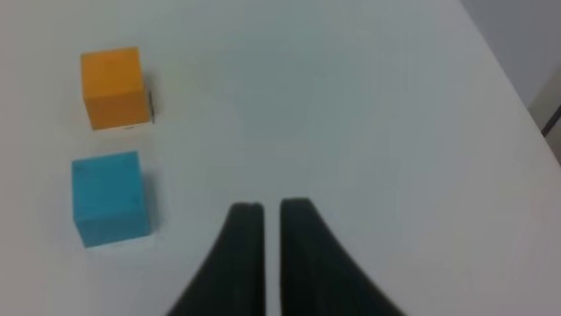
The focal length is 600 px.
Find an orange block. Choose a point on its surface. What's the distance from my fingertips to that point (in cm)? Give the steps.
Where the fingertips would meet: pixel (259, 229), depth ~ 12.0 cm
Orange block: pixel (113, 92), depth ~ 41.1 cm
Ahead = object depth - fingertip depth = 41.1 - 12.0 = 29.1 cm
Right of the fingertips ~ -9.3 cm
Down from the fingertips ~ -2.1 cm
Distance = sqrt(ahead**2 + right**2 + down**2) = sqrt(29.1**2 + (-9.3)**2 + (-2.1)**2) = 30.6 cm
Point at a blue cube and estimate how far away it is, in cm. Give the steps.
Location: (109, 201)
Opposite edges: (100, 157), (114, 241)
Size in pixels = sqrt((114 - 100)**2 + (241 - 157)**2) = 85 px
Physical size ~ 5.3 cm
Depth = focal length * physical size / size in pixels = 600 * 5.3 / 85 = 37.4 cm
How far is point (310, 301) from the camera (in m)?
0.08
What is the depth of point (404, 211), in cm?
40.6
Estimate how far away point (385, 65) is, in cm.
48.9
